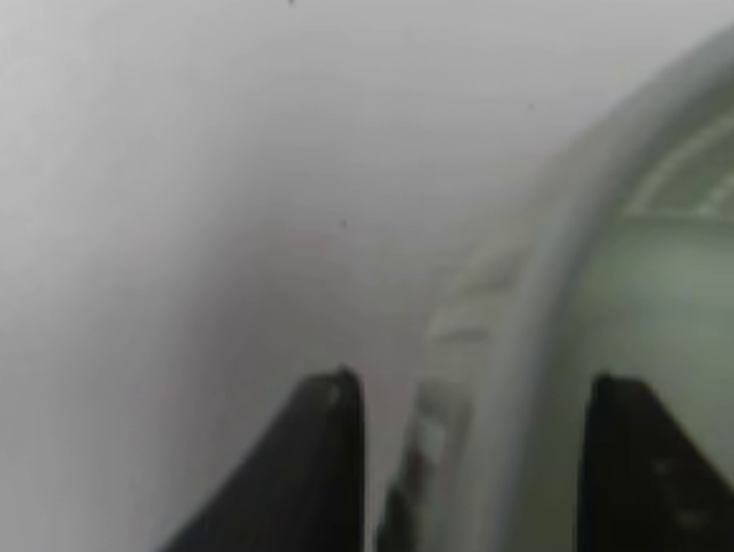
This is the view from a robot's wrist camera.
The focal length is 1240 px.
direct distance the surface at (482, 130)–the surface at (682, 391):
3 inches
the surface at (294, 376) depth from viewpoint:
9 inches
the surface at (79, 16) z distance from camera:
9 inches
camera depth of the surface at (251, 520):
4 inches
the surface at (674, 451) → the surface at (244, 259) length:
6 inches
